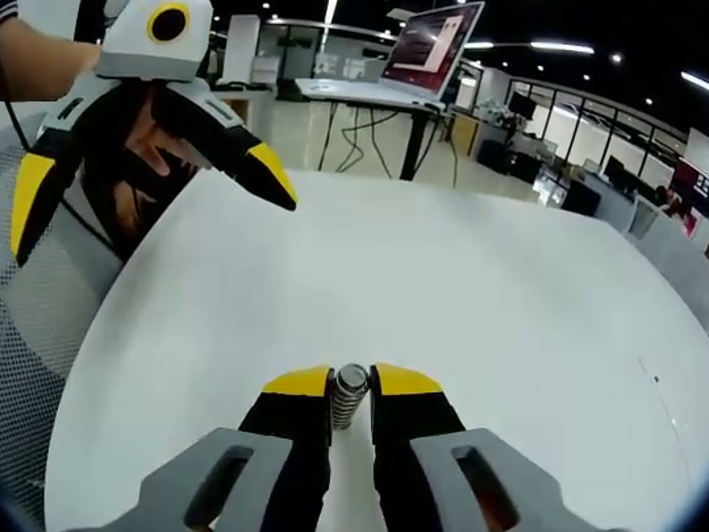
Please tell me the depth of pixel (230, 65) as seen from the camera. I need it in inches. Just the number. 145.9
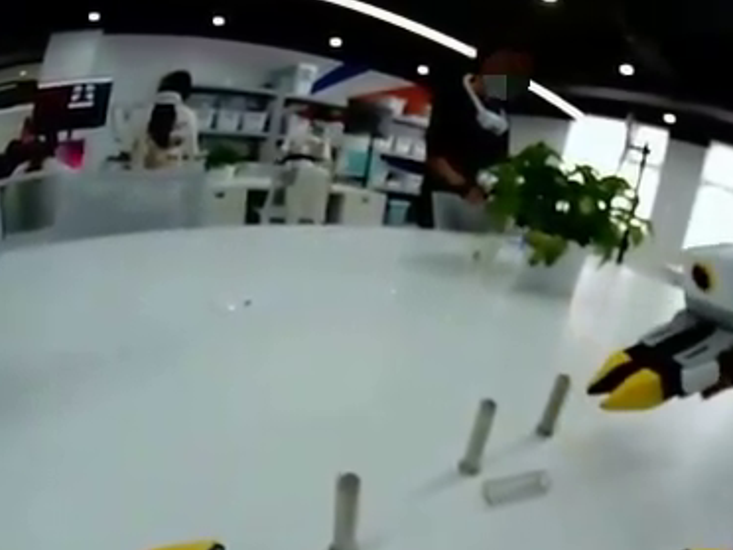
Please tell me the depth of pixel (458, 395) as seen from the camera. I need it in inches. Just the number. 14.9
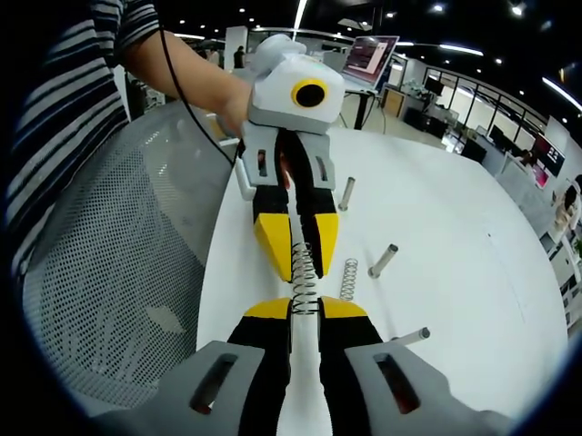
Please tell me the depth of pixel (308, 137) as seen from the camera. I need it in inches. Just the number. 6.5
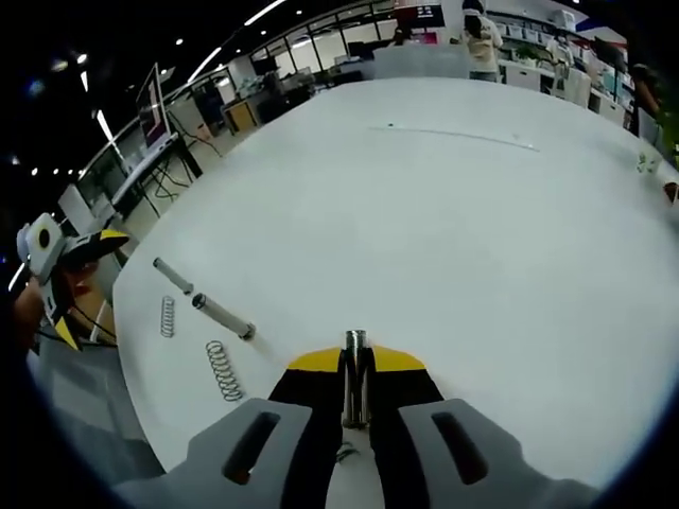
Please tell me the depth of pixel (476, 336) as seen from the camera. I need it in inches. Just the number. 4.6
